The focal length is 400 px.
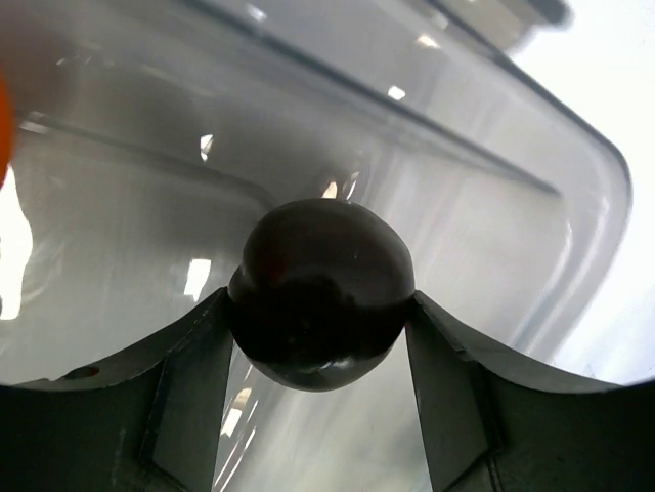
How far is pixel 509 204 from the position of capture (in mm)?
231

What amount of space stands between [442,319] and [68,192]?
0.128 metres

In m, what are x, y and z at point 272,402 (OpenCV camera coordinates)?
(-0.032, 0.087, 0.226)

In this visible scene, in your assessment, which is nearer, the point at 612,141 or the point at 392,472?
the point at 612,141

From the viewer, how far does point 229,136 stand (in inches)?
5.80

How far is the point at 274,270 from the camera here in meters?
0.114

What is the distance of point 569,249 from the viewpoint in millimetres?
279

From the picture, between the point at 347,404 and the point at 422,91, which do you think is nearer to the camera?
the point at 422,91

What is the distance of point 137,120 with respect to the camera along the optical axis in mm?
132

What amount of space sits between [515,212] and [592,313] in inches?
6.80

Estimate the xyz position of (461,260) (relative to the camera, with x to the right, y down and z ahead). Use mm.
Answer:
(78, 7, 236)

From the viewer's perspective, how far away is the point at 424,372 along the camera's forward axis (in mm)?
120

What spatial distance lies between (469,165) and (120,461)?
0.629 ft

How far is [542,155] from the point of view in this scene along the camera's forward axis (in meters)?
0.223

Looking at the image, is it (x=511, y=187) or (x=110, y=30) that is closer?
(x=110, y=30)

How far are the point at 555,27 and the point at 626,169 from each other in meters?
0.131

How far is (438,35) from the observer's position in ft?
0.536

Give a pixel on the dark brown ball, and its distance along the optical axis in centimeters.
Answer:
[322, 292], 11.3 centimeters
